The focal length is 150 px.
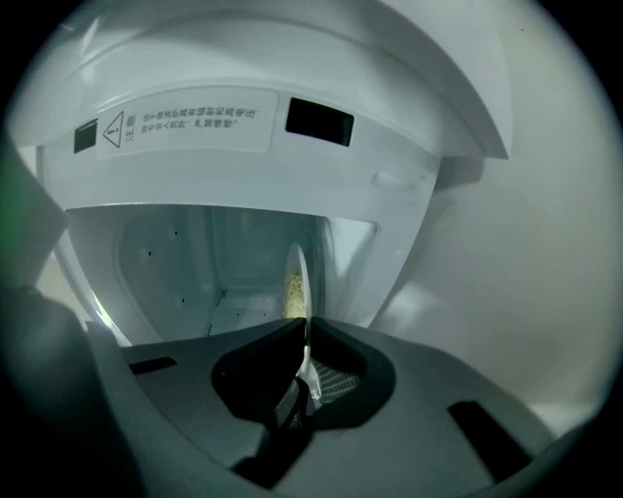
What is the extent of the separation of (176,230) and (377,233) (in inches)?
10.71

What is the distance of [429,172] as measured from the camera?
0.05 meters

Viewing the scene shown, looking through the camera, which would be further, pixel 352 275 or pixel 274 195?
pixel 352 275

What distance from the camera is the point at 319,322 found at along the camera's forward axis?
0.09 m

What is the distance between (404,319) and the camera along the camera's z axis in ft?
0.28

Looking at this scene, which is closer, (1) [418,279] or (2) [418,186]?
(2) [418,186]

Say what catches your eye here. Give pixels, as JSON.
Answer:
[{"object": "warning label", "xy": [186, 127]}, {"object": "food", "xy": [289, 291]}]

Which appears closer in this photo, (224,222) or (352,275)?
(352,275)

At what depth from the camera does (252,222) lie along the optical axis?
291 millimetres

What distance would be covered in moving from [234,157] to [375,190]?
0.169ft

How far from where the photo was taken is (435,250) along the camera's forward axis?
0.231 ft

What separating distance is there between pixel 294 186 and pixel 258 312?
362mm

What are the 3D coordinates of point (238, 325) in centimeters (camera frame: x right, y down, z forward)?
(-17.1, 18.0, 29.6)

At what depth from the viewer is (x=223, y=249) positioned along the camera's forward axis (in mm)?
311

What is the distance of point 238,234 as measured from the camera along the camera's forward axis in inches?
11.84

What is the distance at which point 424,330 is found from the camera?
2.77 inches

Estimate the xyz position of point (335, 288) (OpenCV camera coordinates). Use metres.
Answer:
(0.017, 0.029, 0.103)

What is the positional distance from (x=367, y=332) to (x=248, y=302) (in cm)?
34.0
